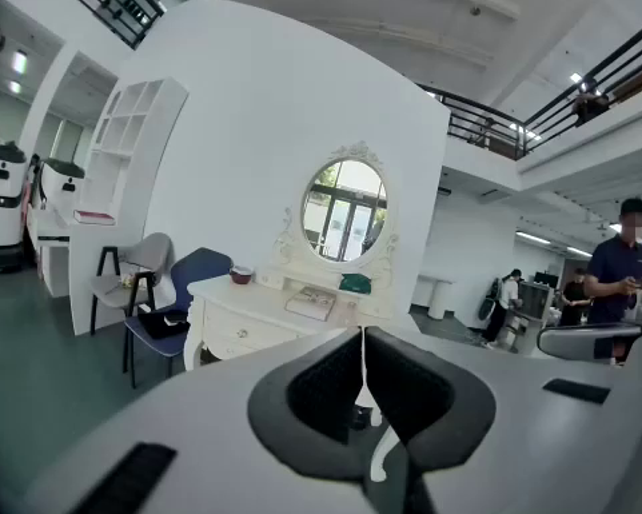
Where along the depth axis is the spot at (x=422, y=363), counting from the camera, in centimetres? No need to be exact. 7 cm
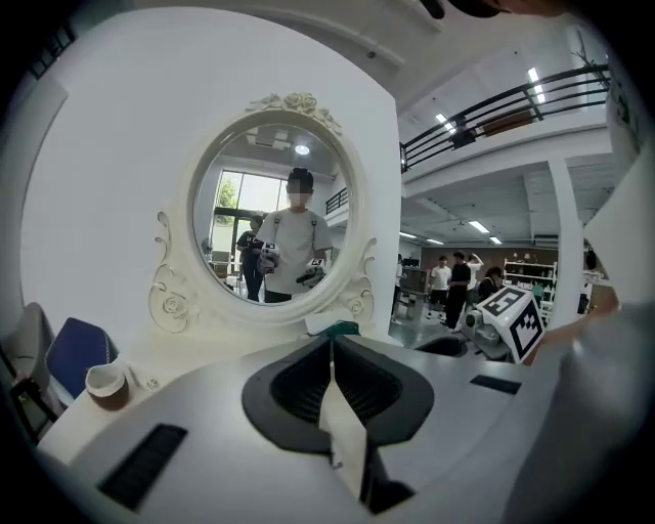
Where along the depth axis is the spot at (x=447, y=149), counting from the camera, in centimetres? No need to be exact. 210 cm
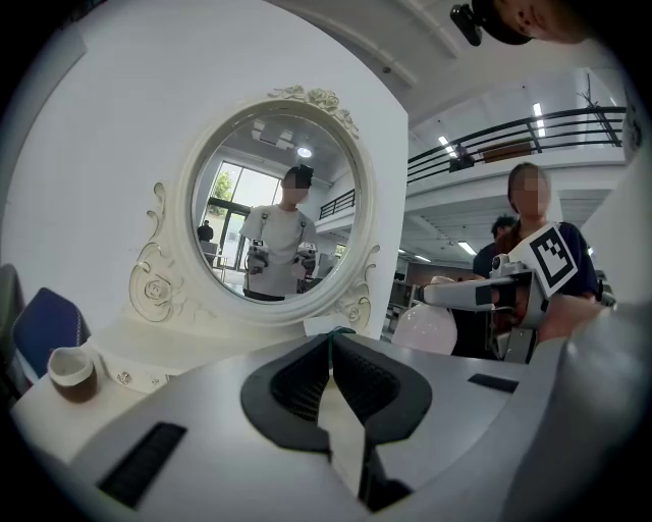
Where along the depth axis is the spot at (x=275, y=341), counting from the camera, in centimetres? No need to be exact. 35 cm
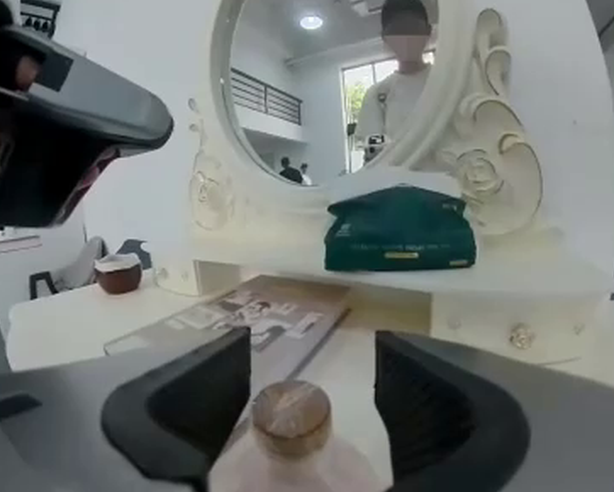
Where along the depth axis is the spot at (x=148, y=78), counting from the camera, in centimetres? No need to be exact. 62 cm
